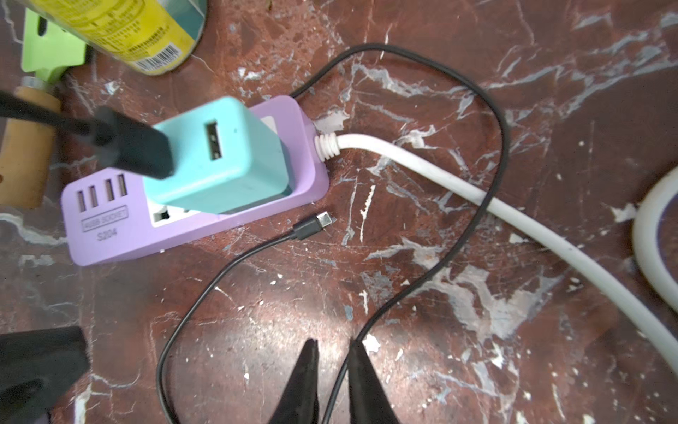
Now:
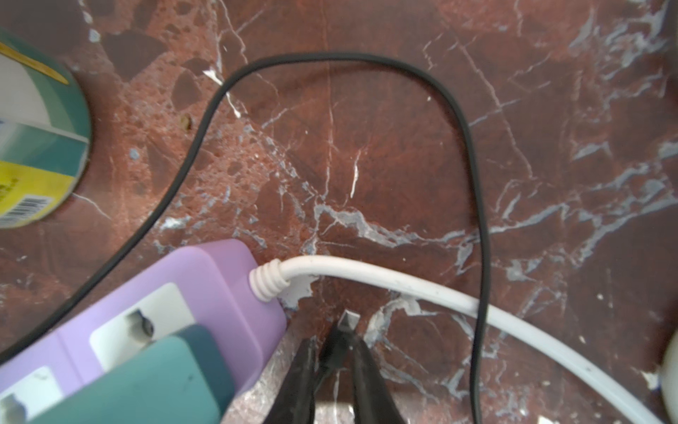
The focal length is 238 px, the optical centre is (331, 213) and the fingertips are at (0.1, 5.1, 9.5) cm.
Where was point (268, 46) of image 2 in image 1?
out of view
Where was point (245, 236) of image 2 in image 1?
[300, 85]
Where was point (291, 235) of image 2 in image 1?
[333, 85]
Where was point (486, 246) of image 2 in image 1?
[484, 98]
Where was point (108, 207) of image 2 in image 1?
[212, 64]
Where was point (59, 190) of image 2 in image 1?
[185, 47]
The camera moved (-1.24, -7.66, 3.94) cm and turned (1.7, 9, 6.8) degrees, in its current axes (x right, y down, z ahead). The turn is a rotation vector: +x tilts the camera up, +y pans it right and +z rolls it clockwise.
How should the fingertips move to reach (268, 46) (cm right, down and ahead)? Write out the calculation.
Match in image 1: out of view, so can't triangulate
Depth ≈ 11.2 cm
Right of the camera ≈ -2.9 cm
Down from the camera ≈ -7.3 cm
Offset = (right, down, depth) - fingertips = (-2.9, -7.3, 11.2) - (0.1, 5.1, 9.5) = (-3.0, -12.4, 1.7) cm
Would the fingertips close on that exact spot? no
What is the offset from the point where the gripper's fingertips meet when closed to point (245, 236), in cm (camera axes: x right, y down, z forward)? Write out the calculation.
Match in image 1: (300, 85)
Lens distortion: small, but non-square pixels can throw off triangulation
Depth ≈ 10.9 cm
Right of the camera = (x - centre x) × depth / focal length = (245 - 331) × 10.9 / 238 = -3.9 cm
Down from the camera = (y - centre y) × depth / focal length = (236 - 213) × 10.9 / 238 = 1.1 cm
Offset = (right, down, depth) - fingertips = (-3.9, 1.1, 10.9) - (0.1, 5.1, 9.5) = (-4.0, -4.0, 1.4) cm
Would the fingertips close on that exact spot? no
